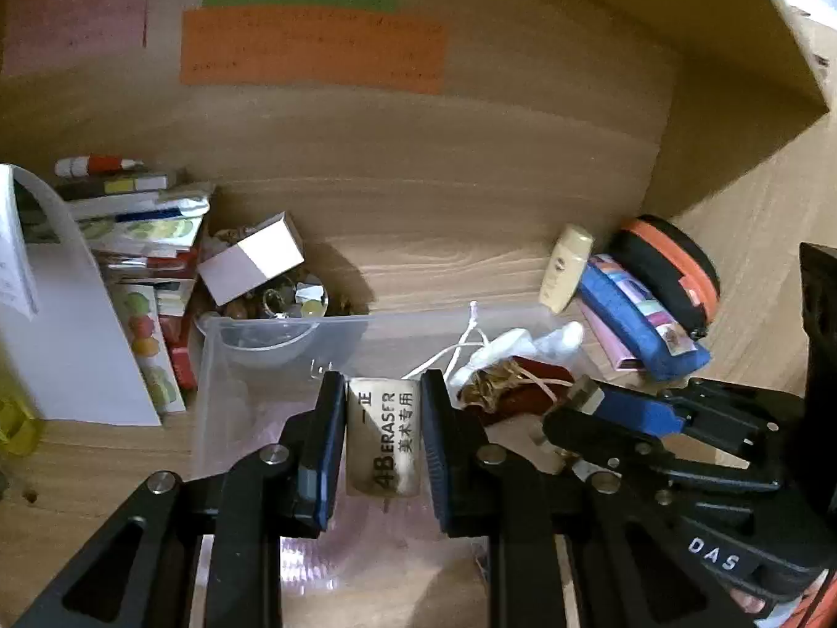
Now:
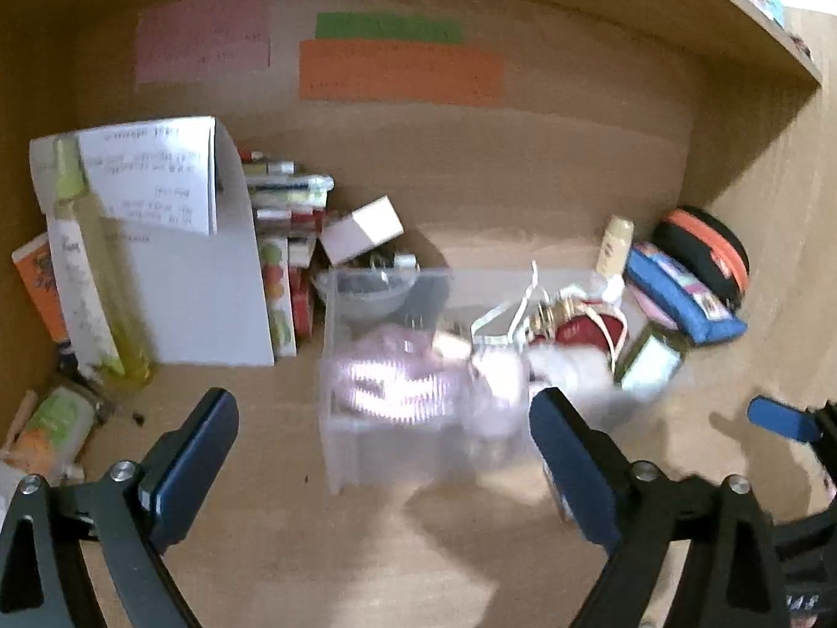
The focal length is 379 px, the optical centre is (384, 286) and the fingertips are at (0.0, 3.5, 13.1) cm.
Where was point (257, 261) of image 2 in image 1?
[115, 317]
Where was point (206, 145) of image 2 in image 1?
[4, 203]
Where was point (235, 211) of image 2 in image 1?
[76, 266]
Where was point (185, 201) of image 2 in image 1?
[2, 272]
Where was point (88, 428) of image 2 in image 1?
out of view
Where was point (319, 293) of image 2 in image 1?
[205, 337]
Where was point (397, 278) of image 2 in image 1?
[296, 323]
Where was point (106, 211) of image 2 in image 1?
out of view
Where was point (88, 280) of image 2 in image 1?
out of view
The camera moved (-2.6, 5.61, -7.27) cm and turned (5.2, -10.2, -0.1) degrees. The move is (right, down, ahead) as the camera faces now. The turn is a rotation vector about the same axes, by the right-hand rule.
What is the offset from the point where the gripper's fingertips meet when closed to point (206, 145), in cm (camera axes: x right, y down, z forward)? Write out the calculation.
Match in image 1: (4, 203)
Lens distortion: significant, but it mostly cancels in the depth
Without the rotation = (4, 203) rotated by (-5.2, 10.2, 0.1) degrees = (124, 247)
Shift in y = 247 - 145 = 102 px
Pixels from centre = 247 - 286 = -39 px
Depth = (focal length × move down - pixels from centre × move ahead) / shift = (379 × 5.61 - (-39) × (-7.27)) / 102 = (2126.19 - 283.53) / 102 = 1842.66 / 102 = 18.1 cm
Right of the camera ≈ -9.8 cm
Down from the camera ≈ -7.8 cm
Offset = (right, down, depth) - fingertips = (-9.8, -7.8, 18.1) - (0.0, 3.5, 13.1) = (-9.8, -11.3, 5.0) cm
Would closing now pinch that exact spot? no
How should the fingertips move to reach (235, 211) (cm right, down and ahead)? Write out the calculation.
Match in image 1: (76, 266)
Lens distortion: significant, but it mostly cancels in the depth
Without the rotation = (76, 266) rotated by (-5.2, 10.2, 0.1) degrees = (175, 300)
Shift in y = 300 - 211 = 89 px
Pixels from centre = 300 - 286 = 14 px
Depth = (focal length × move down - pixels from centre × move ahead) / shift = (379 × 5.61 - 14 × (-7.27)) / 89 = (2126.19 - (-101.78)) / 89 = 2227.97 / 89 = 25.0 cm
Right of the camera ≈ -10.6 cm
Down from the camera ≈ -5.4 cm
Offset = (right, down, depth) - fingertips = (-10.6, -5.4, 25.0) - (0.0, 3.5, 13.1) = (-10.6, -8.9, 11.9) cm
Would closing now pinch that exact spot? no
